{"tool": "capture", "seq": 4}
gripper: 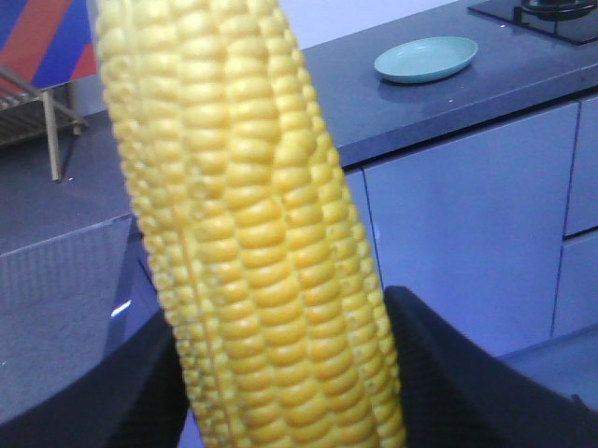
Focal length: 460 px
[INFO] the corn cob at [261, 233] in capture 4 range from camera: 0.081 metres
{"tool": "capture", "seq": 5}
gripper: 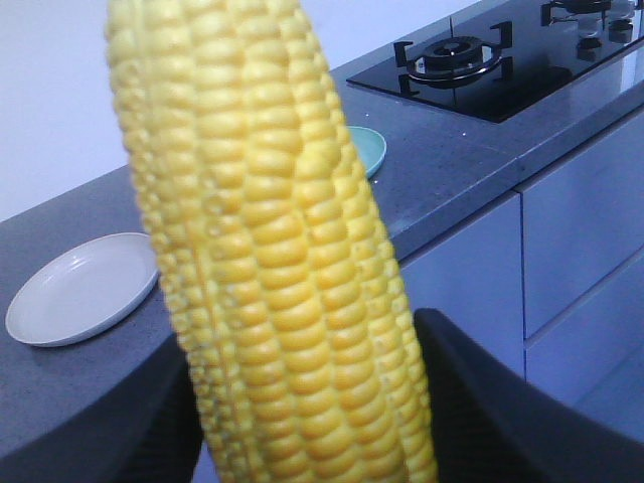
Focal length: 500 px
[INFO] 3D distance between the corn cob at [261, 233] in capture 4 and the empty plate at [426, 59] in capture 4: 1.031 metres
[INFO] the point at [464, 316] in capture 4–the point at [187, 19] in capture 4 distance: 1.212 metres
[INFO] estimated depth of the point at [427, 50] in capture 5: 1.013 metres
